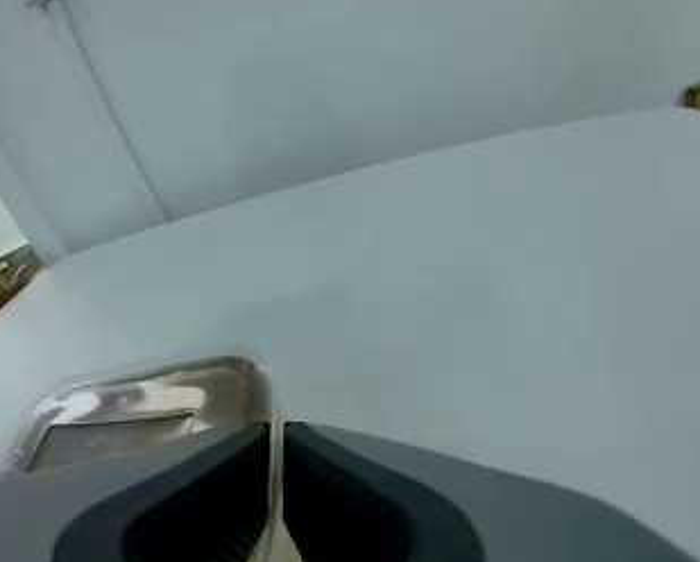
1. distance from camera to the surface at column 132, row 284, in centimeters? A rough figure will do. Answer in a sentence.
Measured from the camera, the surface at column 132, row 284 is 39 cm away.
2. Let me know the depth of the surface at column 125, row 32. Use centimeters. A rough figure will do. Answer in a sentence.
The surface at column 125, row 32 lies at roughly 39 cm from the camera.
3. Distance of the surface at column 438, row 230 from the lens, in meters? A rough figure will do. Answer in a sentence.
In camera coordinates, the surface at column 438, row 230 has a depth of 0.31 m.
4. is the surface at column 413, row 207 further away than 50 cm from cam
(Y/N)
N
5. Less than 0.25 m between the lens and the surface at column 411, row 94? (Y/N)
N
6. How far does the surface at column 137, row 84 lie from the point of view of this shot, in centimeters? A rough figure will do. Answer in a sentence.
In camera coordinates, the surface at column 137, row 84 has a depth of 44 cm.
